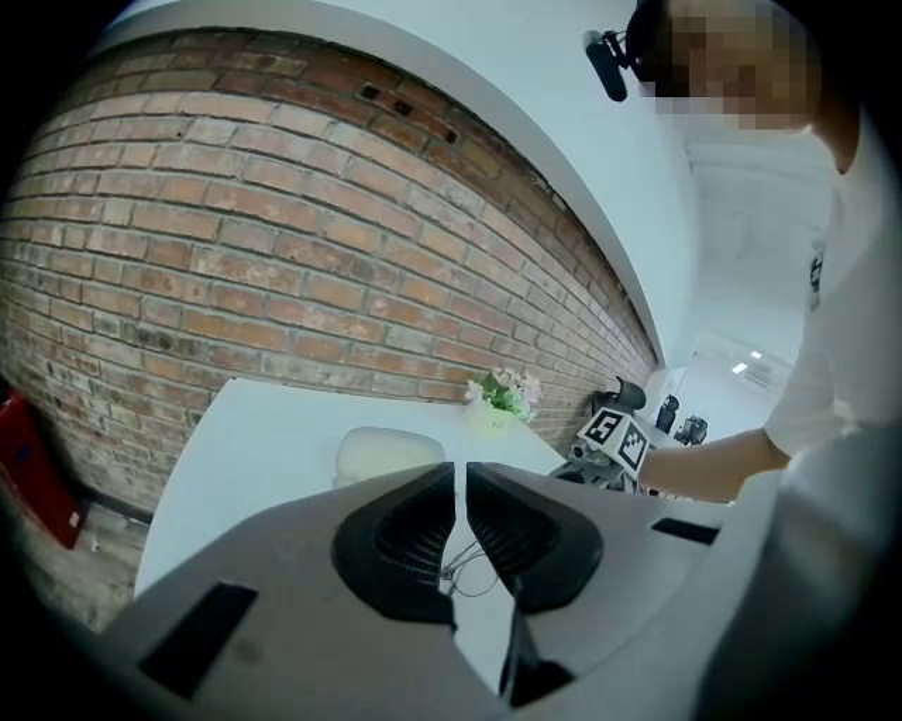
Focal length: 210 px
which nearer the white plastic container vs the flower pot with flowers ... The white plastic container.
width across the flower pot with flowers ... 17.2 cm.
